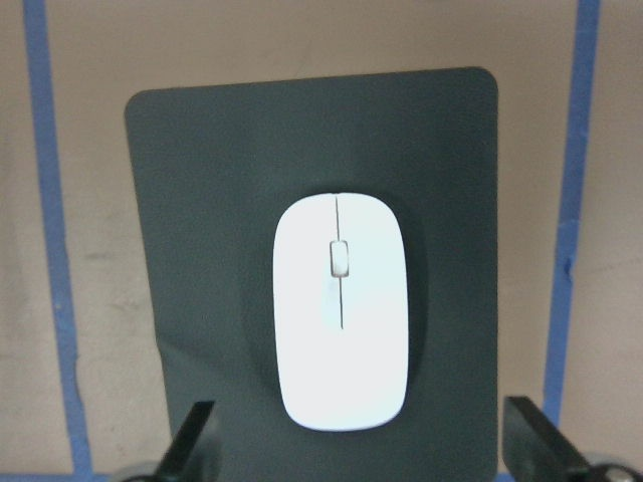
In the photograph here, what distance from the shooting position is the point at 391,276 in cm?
20.1

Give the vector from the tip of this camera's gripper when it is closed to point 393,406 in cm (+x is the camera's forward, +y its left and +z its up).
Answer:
(5.5, -2.0, -1.9)

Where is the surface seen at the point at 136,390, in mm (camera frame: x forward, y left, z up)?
(231, 93, -74)

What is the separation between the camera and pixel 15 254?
0.717 ft

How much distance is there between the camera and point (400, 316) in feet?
0.67

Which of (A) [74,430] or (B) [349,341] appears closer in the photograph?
(B) [349,341]

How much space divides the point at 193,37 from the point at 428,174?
0.12m

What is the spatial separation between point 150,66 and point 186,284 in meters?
0.10

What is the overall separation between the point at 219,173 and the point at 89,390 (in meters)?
0.13

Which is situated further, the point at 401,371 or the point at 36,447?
the point at 36,447

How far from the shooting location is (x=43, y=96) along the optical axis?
0.21m

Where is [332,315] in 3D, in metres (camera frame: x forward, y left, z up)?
(0.202, -0.004, -0.032)

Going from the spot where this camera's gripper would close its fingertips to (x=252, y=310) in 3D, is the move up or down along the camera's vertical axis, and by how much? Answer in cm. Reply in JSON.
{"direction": "up", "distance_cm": 2.4}

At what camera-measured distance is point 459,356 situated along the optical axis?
0.23 m

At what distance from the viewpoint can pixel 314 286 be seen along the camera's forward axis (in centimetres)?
20.0

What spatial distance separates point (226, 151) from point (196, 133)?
1.5 cm

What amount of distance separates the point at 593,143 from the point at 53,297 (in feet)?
0.86

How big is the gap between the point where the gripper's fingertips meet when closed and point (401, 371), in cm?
5.4

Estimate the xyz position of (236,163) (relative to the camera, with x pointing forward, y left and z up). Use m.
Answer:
(0.212, 0.039, 0.035)

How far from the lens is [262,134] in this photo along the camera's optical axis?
0.21 meters

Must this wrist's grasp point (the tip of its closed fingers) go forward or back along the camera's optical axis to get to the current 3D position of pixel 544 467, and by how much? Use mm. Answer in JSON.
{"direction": "back", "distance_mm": 43}

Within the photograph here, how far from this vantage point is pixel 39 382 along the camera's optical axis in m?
0.23

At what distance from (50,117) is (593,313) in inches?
10.60

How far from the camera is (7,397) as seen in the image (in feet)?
0.76
